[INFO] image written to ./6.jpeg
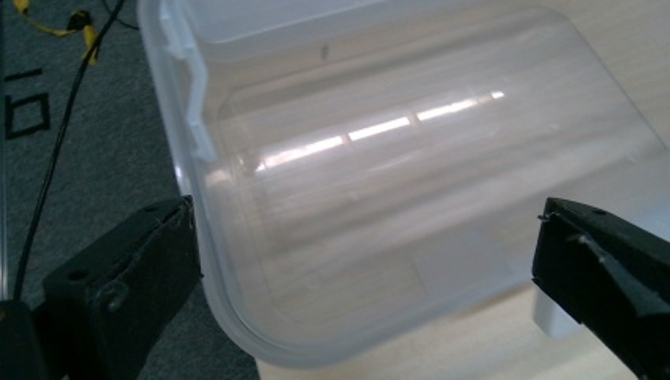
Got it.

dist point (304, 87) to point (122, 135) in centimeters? Somewhere around 84.8 cm.
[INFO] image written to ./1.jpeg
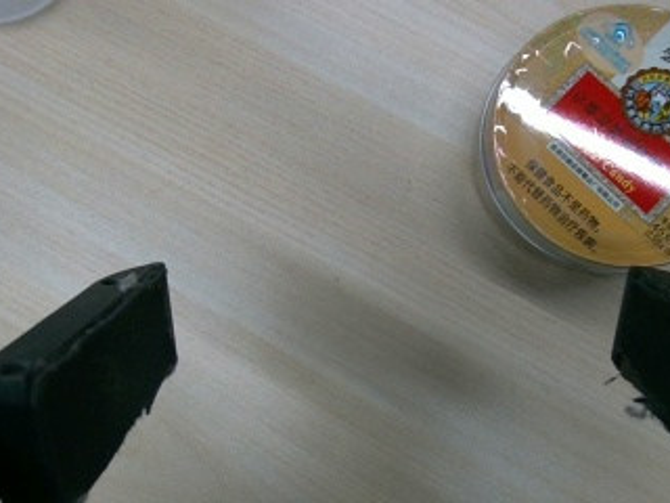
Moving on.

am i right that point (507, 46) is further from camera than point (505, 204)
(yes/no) Yes.
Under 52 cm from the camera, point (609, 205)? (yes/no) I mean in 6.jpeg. Yes.
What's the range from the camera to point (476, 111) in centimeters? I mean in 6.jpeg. The camera is 25.7 cm from point (476, 111).
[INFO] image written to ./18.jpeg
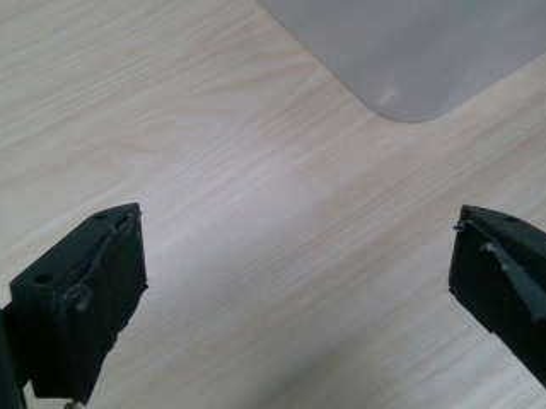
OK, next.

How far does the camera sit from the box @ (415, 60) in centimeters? Depth: 21.5 cm.
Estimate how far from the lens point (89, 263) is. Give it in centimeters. It's about 7.1 cm away.
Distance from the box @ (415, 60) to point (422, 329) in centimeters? Roughly 15.0 cm.
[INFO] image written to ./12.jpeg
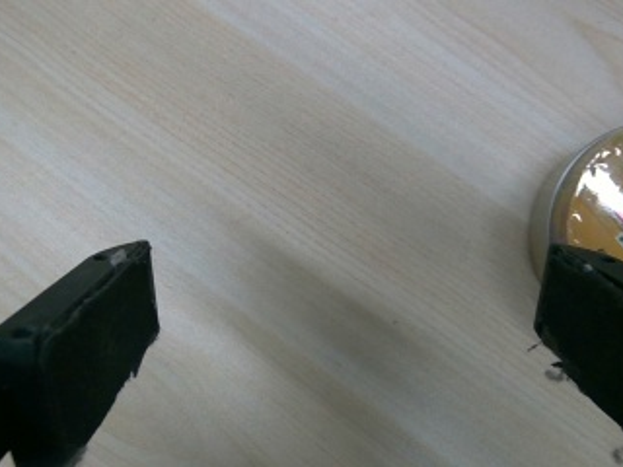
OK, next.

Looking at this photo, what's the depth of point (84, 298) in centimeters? 6.8 cm from the camera.
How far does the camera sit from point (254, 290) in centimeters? 14.6 cm from the camera.
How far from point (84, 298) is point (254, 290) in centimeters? My estimate is 8.0 cm.
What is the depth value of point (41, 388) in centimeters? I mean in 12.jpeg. I'd estimate 5.8 cm.
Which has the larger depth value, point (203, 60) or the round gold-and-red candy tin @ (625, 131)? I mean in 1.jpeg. Point (203, 60) is further away.
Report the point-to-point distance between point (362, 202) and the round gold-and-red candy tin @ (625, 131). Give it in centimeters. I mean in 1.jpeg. approx 7.4 cm
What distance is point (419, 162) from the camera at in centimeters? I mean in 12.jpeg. It's 14.8 cm away.
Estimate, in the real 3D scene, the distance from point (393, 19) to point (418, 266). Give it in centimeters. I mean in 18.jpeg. Around 15.9 cm, point to point.
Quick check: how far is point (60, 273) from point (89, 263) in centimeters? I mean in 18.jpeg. Approximately 0.7 cm.
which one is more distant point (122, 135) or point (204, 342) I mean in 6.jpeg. Point (122, 135) is the farther one.
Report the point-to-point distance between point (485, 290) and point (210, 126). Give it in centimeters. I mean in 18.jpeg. That's roughly 15.7 cm.
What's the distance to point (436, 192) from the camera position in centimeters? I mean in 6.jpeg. Estimated at 23.5 cm.
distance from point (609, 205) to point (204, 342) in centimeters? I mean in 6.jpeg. 77.5 cm or so.
